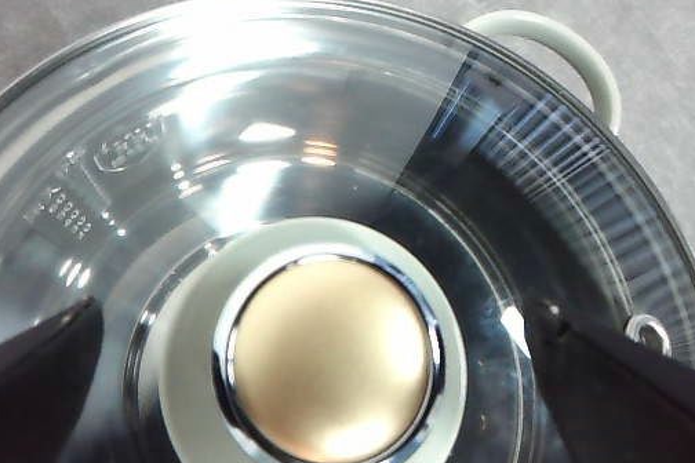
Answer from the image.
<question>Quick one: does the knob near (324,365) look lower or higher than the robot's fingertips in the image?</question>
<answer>lower</answer>
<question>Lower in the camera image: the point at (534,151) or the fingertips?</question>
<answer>the fingertips</answer>
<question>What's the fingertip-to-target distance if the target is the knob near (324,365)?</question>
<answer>1.3 cm</answer>
